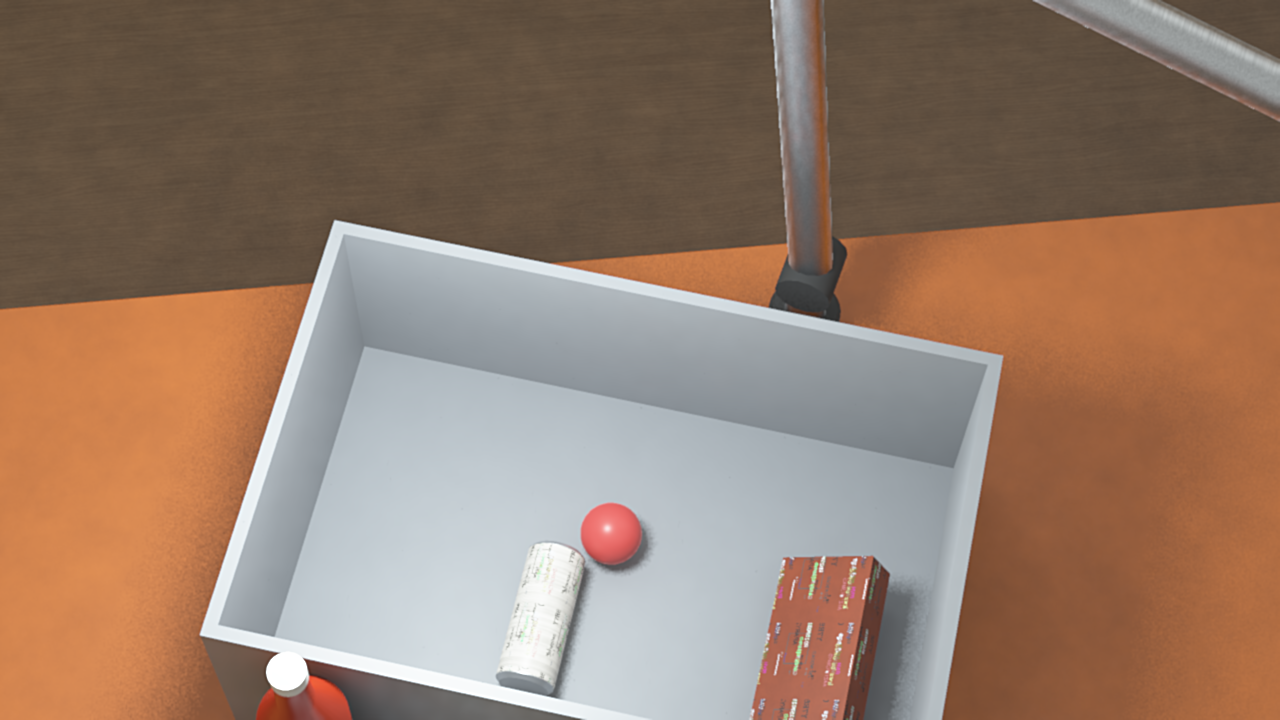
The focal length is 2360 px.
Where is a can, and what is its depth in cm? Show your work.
Location: (541, 618)
Edges: (513, 610), (569, 624)
Span in pixels = sqrt((569 - 513)^2 + (624 - 610)^2) = 58 px
True span ≈ 5.2 cm
Distance = focal length * true span / span in pixels = 2360 * 5.2 / 58 = 211.6 cm
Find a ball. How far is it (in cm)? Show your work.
Location: (611, 533)
Edges: (580, 534), (641, 534)
Span in pixels = 641 - 580 = 61 px
True span ≈ 5.6 cm
Distance = focal length * true span / span in pixels = 2360 * 5.6 / 61 = 216.7 cm
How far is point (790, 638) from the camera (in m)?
2.108
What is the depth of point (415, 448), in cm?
223.4
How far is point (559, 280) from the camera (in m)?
2.078
